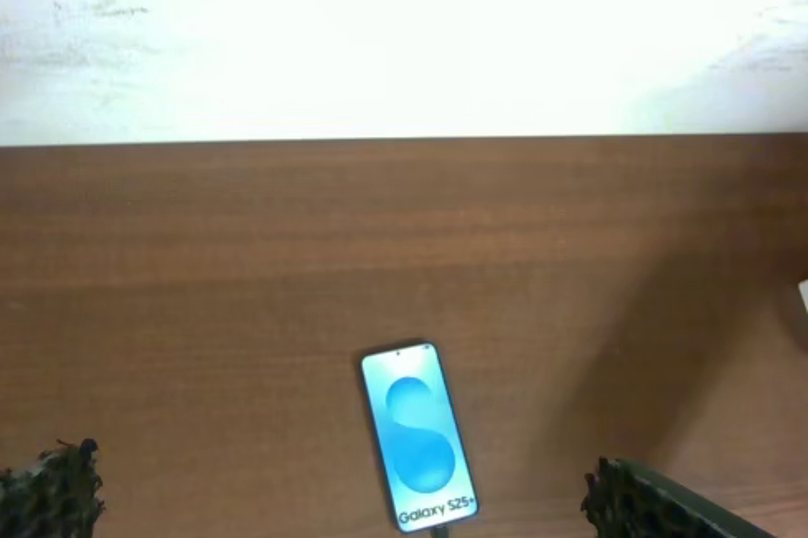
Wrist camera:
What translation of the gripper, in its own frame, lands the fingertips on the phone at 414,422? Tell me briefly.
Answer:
Move the gripper 5.3cm to the right, 24.8cm down and 31.5cm forward.
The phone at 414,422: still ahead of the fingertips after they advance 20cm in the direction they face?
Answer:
Yes.
